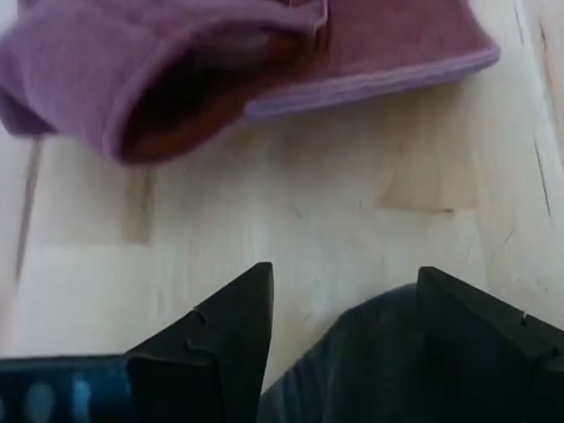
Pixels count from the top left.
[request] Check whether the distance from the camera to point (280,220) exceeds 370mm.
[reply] No.
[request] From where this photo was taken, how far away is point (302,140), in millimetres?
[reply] 158mm.
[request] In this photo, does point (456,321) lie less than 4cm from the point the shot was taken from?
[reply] No.
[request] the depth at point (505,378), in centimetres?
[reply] 6.4cm.
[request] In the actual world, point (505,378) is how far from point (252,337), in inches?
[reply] 1.9in.
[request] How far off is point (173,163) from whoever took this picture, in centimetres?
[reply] 15.3cm.
